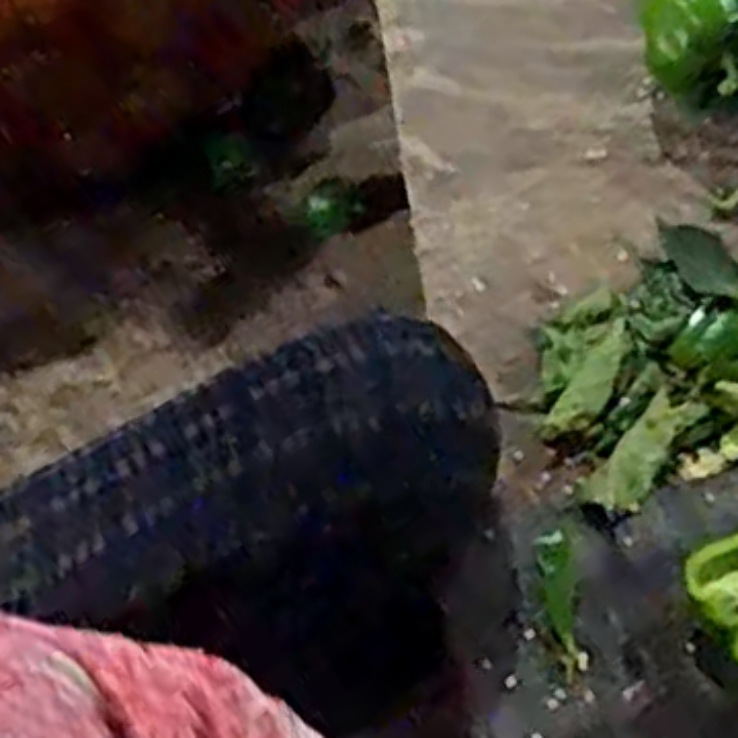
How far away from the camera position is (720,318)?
581mm

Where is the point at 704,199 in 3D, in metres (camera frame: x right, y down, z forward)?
(0.181, -0.091, 0.627)

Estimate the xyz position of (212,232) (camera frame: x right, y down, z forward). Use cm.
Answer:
(-13.2, -11.6, 101.9)

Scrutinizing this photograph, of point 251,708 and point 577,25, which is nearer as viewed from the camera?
point 251,708

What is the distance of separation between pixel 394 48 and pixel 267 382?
0.976ft

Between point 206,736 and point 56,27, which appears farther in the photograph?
point 56,27

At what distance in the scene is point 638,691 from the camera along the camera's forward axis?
490mm

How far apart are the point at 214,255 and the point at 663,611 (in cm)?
61.0

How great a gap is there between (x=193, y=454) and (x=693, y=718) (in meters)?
0.226

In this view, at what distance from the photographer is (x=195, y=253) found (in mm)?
1018

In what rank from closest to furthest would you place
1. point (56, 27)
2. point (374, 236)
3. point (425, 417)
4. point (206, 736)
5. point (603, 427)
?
1. point (206, 736)
2. point (425, 417)
3. point (603, 427)
4. point (56, 27)
5. point (374, 236)

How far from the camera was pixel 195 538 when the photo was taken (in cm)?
45.2

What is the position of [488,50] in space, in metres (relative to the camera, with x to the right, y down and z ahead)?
(0.071, -0.189, 0.691)

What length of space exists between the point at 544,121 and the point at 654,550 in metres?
0.261

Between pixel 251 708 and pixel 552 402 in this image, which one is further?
pixel 552 402

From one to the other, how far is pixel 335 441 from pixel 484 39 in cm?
34.1

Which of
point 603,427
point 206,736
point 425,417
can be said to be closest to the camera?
point 206,736

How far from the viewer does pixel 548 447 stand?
0.556 m

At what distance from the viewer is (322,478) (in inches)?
17.77

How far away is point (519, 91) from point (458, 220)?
10.2cm

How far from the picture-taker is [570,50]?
690mm

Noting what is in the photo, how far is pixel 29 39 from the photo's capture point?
93.5cm

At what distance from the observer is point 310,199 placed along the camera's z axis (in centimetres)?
104.1
